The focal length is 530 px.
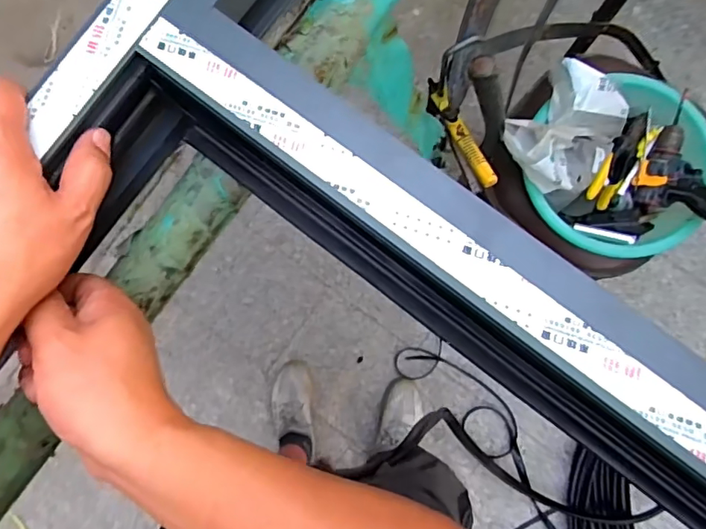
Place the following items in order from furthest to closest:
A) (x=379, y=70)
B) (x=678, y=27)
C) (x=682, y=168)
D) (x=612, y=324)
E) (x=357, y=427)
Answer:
(x=678, y=27) → (x=357, y=427) → (x=682, y=168) → (x=379, y=70) → (x=612, y=324)

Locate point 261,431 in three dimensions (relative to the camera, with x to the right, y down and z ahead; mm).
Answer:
(-247, 449, 1436)

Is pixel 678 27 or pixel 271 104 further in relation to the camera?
pixel 678 27

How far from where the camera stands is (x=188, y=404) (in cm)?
142.9

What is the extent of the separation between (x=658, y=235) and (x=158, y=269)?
86.0 centimetres

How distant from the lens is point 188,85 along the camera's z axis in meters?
0.328

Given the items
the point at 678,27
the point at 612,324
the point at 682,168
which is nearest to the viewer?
the point at 612,324

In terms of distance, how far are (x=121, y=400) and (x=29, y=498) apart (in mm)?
1478

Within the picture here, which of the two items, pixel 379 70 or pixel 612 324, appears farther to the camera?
pixel 379 70

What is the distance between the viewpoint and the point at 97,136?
1.124 feet

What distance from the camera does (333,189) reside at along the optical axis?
0.315 m

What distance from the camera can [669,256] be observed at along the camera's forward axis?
1479 mm

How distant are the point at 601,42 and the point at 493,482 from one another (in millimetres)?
1228

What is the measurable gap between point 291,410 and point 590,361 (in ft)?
3.728

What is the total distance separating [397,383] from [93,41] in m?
1.202

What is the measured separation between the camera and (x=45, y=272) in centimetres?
30.5

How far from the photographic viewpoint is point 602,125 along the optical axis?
0.934m

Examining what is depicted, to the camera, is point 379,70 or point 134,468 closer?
point 134,468

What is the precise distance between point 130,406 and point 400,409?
1127mm

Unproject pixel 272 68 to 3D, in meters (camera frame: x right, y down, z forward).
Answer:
(-0.049, -0.120, 0.324)

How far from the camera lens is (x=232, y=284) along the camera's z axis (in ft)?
4.815

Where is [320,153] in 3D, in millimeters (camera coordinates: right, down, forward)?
(-19, -66, 317)

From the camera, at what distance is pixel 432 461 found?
836 mm
